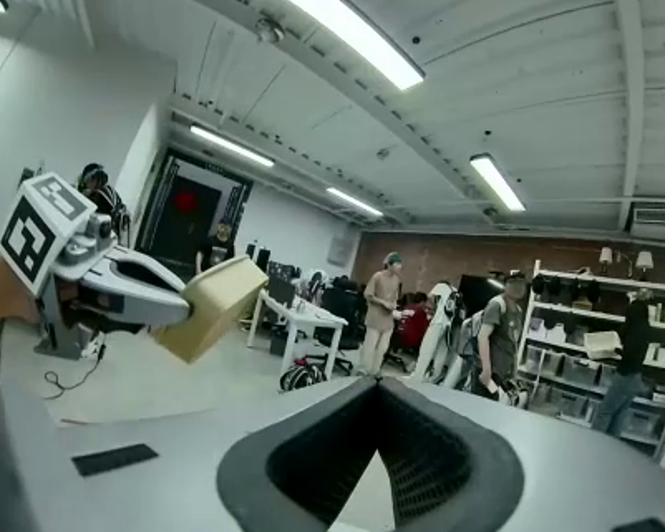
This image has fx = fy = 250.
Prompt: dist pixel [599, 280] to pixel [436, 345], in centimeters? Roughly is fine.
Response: 235 cm

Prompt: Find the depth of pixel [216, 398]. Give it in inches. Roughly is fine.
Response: 81 in

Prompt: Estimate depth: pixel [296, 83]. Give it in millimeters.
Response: 2311 mm

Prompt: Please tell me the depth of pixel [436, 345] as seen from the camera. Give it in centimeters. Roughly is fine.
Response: 324 cm

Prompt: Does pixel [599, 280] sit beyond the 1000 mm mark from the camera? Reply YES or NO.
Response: YES

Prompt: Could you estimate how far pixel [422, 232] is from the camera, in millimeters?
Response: 5317 mm

